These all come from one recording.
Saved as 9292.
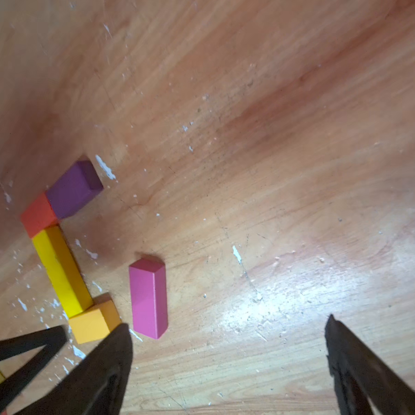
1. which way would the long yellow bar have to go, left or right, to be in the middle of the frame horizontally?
right
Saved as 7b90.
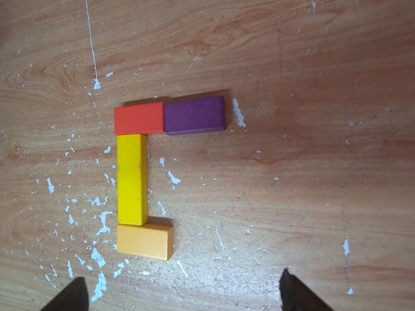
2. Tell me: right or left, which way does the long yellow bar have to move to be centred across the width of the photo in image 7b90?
right
